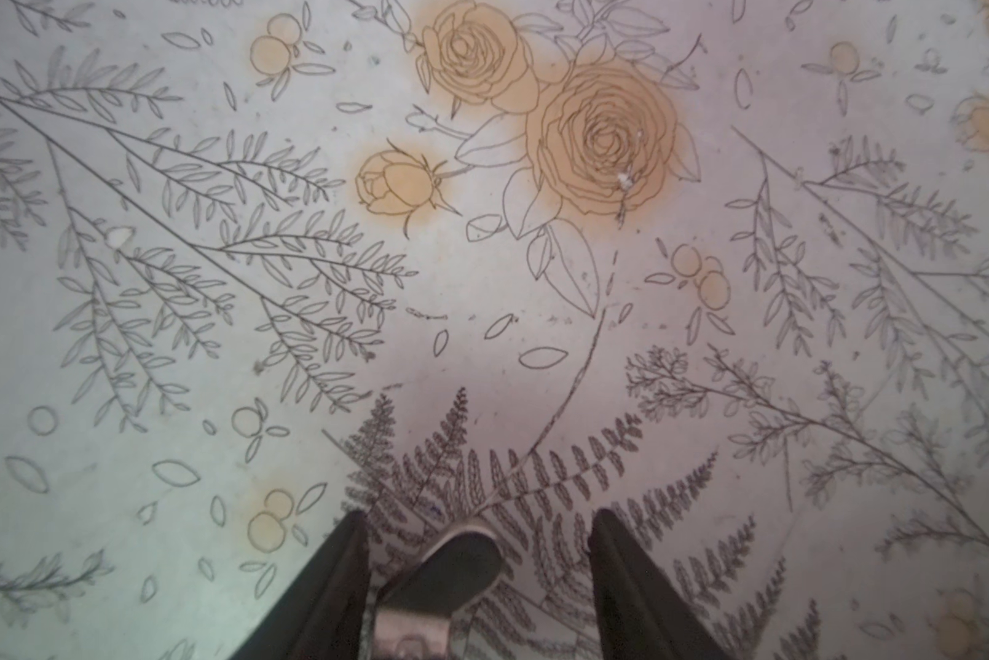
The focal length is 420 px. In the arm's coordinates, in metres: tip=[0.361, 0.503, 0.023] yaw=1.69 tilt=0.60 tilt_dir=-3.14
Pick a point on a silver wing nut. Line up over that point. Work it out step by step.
Silver wing nut: at (446, 571)
Spot straight below the gripper: (474, 530)
Offset right in the picture ≈ -0.007 m
Offset up in the picture ≈ -0.006 m
Picture right, in the arm's axes = (cos(yaw), sin(yaw)) = (cos(1.69), sin(1.69)) = (-0.119, 0.993)
Picture up, in the arm's axes = (-sin(yaw), cos(yaw)) = (-0.993, -0.119)
Move = offset right * picture right + offset up * picture up = -0.007 * (-0.119, 0.993) + (-0.006) * (-0.993, -0.119) = (0.007, -0.006) m
Target = tip + move = (0.361, 0.503) + (0.007, -0.006) = (0.368, 0.497) m
Distance to move = sqrt(0.007^2 + (-0.006)^2) = 0.009 m
Lined up before the move (within 0.02 m)? 0.009 < 0.02, so yes
